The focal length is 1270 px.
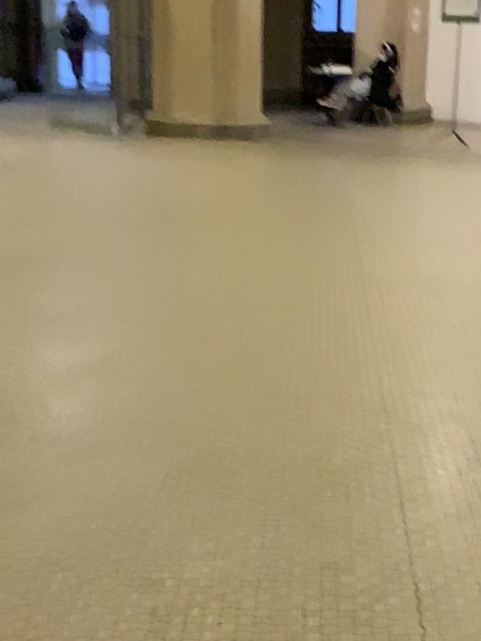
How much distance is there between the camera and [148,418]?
435cm

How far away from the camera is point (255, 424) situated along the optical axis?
4290mm

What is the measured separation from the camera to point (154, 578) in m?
3.15

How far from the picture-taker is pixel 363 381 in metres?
4.74

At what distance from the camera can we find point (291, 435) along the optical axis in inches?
165

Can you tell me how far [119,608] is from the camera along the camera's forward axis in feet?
9.79
